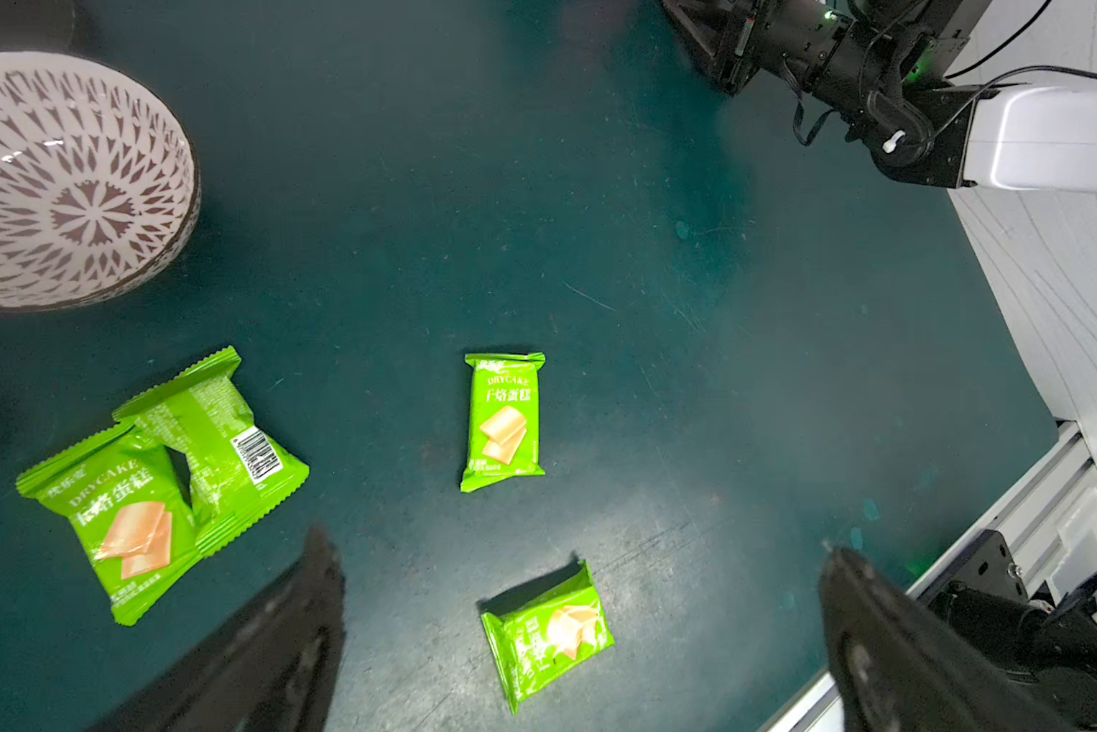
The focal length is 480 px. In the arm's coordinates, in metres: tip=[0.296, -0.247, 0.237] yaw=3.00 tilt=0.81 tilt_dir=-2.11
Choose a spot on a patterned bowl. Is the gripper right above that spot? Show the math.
Patterned bowl: at (48, 159)
Spot straight below the gripper: (445, 483)
Gap right in the image ~ -0.209 m
Gap up in the image ~ 0.153 m
Image right, in the arm's axes = (cos(yaw), sin(yaw)) = (cos(3.00), sin(3.00)) = (-0.990, 0.141)
Image up, in the arm's axes = (-sin(yaw), cos(yaw)) = (-0.141, -0.990)
Move = gap right * image right + gap up * image up = -0.209 * (-0.990, 0.141) + 0.153 * (-0.141, -0.990) = (0.185, -0.181) m
Target = tip + move = (0.296, -0.247) + (0.185, -0.181) = (0.481, -0.428) m
Length of the move = sqrt(0.185**2 + (-0.181)**2) = 0.259 m
Lined up (within 0.02 m)? 0.259 >= 0.02, so no
